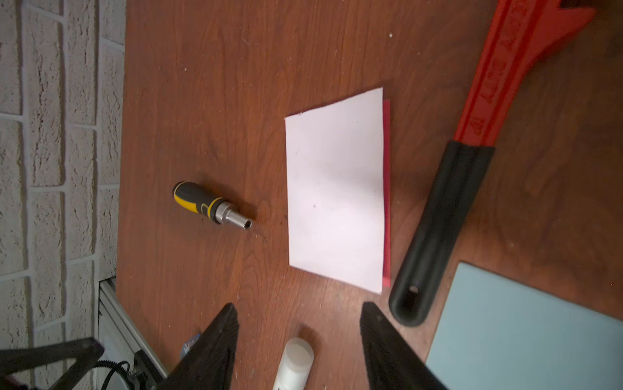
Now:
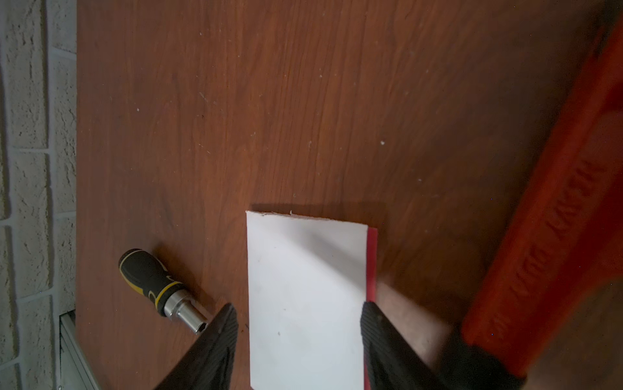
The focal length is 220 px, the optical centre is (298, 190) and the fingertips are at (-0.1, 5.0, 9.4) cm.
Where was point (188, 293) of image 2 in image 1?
[232, 203]
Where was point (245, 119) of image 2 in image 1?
[282, 49]
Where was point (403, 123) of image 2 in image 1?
[405, 16]
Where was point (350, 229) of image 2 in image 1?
[371, 95]
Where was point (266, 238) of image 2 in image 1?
[302, 134]
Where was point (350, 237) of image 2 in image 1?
[370, 101]
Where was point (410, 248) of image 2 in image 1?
[414, 105]
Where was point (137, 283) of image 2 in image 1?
[190, 200]
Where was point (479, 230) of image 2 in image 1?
[461, 75]
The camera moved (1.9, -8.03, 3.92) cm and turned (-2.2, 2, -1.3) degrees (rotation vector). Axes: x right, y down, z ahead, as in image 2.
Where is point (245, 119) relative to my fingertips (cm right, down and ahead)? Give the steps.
Same point in image 1: (282, 49)
Lens distortion: small, but non-square pixels can throw off triangulation
Depth ≈ 15.4 cm
Right of the camera ≈ -3.7 cm
Down from the camera ≈ -4.6 cm
From the fingertips = (right, down, depth) - fingertips = (-3.7, -4.6, 15.4) - (-0.1, 5.0, 9.4) = (-3.6, -9.6, 6.0) cm
Is that point where the fingertips would close? no
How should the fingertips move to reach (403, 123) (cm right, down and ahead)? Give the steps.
Same point in image 1: (405, 16)
Lens distortion: small, but non-square pixels can throw off triangulation
Depth ≈ 10.1 cm
Right of the camera ≈ 4.9 cm
Down from the camera ≈ -2.9 cm
From the fingertips = (right, down, depth) - fingertips = (4.9, -2.9, 10.1) - (-0.1, 5.0, 9.4) = (5.0, -7.9, 0.7) cm
Is that point where the fingertips would close? no
